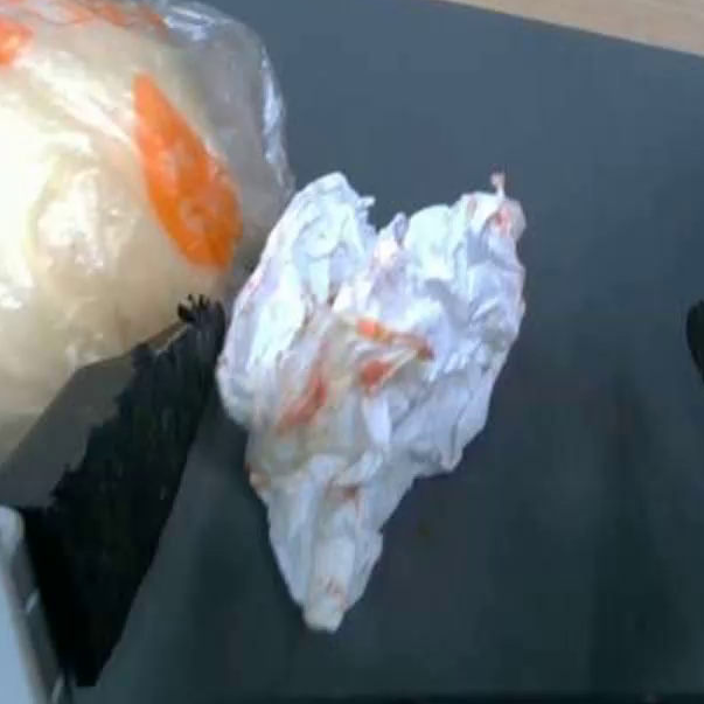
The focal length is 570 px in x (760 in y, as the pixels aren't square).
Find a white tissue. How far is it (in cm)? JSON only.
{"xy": [370, 341], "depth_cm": 9.8}
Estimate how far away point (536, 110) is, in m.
0.208
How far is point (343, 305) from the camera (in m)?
0.100
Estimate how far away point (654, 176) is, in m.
0.197
